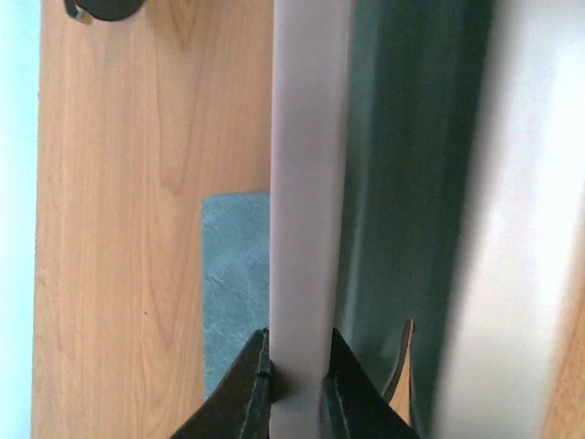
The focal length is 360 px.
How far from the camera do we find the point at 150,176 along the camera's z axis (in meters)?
0.247

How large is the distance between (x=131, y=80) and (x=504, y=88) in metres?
0.236

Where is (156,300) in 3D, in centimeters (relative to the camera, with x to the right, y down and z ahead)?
(-9.4, 5.6, 25.2)

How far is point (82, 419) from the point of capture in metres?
0.327

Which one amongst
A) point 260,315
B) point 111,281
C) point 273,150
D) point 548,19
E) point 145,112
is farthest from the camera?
point 111,281

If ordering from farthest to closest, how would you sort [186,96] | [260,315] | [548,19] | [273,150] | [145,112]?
1. [145,112]
2. [186,96]
3. [260,315]
4. [548,19]
5. [273,150]

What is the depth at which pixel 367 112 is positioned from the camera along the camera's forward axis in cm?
13.4

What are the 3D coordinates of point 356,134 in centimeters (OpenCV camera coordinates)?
(2.6, -3.2, 13.5)

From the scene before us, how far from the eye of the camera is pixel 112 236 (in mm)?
278

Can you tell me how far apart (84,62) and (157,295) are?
0.646 ft

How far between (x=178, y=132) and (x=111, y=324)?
0.170 meters

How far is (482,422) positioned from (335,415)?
107mm

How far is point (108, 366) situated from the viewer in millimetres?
295

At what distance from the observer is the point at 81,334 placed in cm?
31.6

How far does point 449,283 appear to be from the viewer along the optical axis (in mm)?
129

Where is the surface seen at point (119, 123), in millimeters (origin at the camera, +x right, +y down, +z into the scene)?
(-126, -72, 264)

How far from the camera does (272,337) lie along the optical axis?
2.76 inches

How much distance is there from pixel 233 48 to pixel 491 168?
150 millimetres

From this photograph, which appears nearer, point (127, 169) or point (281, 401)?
point (281, 401)

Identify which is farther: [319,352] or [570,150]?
[570,150]

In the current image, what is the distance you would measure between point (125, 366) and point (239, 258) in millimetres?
188

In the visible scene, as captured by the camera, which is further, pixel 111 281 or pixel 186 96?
pixel 111 281

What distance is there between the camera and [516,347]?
122mm
